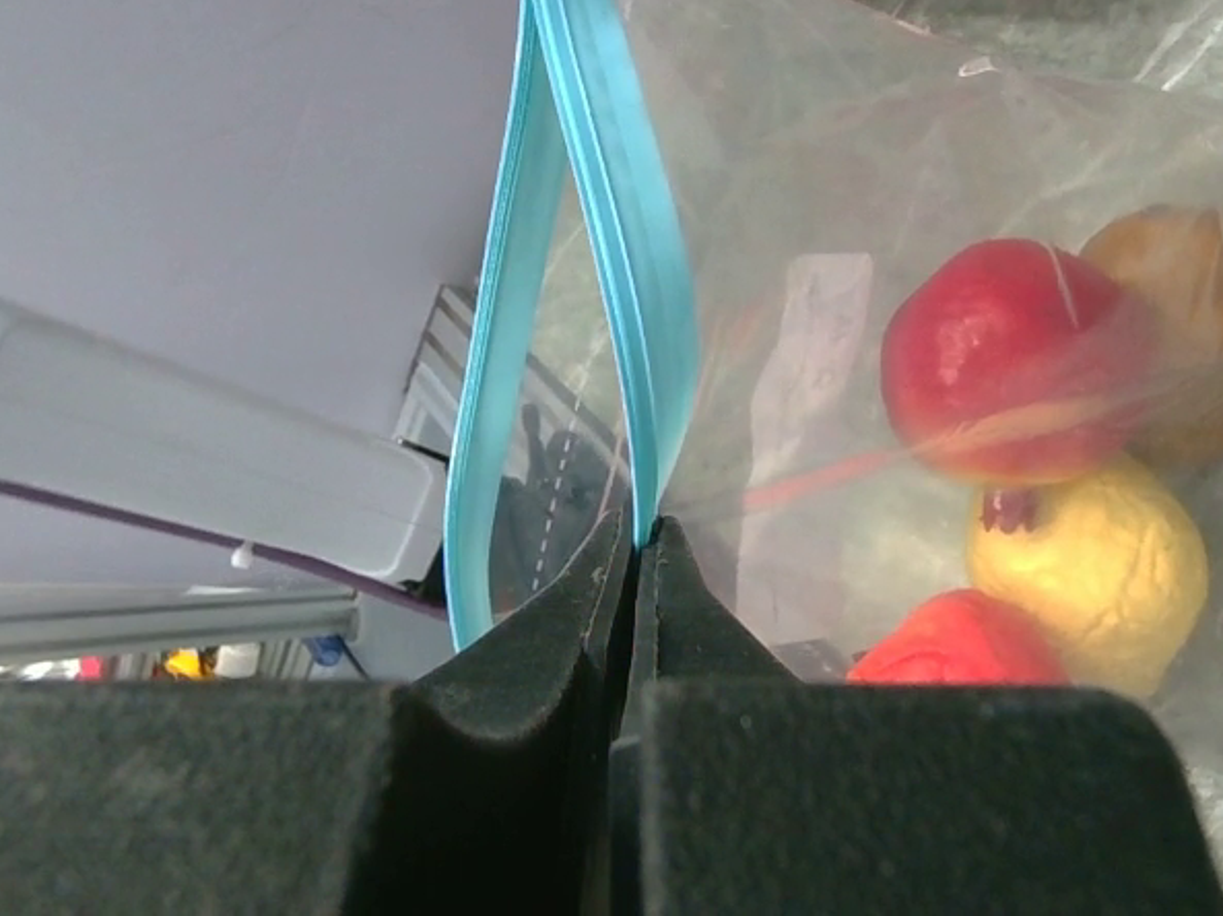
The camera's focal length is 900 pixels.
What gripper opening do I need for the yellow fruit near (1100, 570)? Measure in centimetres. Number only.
5.7

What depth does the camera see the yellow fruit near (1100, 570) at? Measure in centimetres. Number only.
25.5

